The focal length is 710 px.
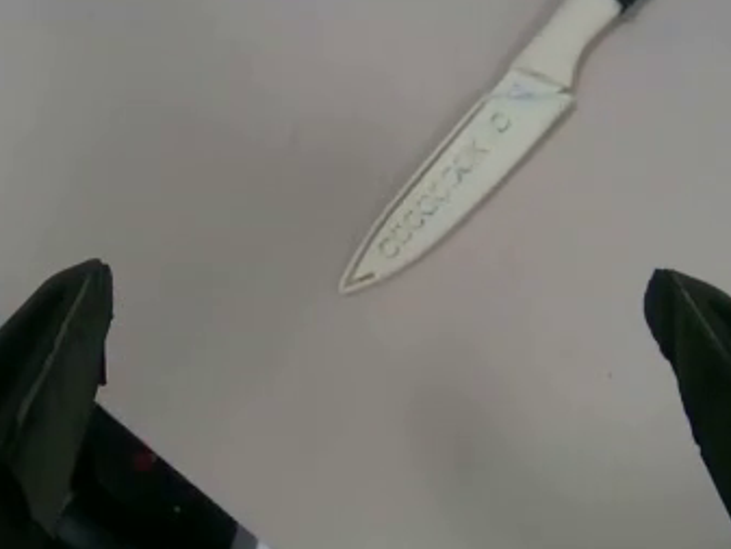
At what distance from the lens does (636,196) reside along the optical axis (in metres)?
0.29

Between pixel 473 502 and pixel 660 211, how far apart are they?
0.14 m

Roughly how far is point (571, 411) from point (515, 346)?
3.3 cm

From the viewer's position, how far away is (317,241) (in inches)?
11.70

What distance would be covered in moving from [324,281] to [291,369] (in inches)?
1.53

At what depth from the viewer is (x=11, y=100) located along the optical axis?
31.7cm

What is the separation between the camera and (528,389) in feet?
0.92

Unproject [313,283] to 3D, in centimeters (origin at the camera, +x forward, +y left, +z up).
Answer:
(29.3, 2.2, -0.4)

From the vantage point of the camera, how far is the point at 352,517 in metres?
0.27

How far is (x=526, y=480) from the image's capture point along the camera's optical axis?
0.887ft

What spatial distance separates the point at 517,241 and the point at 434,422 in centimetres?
8.0

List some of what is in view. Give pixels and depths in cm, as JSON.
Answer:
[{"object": "knife", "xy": [508, 120], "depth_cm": 29.9}]

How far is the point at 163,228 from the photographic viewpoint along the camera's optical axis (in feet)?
0.99

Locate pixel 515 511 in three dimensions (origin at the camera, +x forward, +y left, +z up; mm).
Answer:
(268, -56, -90)

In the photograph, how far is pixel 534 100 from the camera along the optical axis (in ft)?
0.99
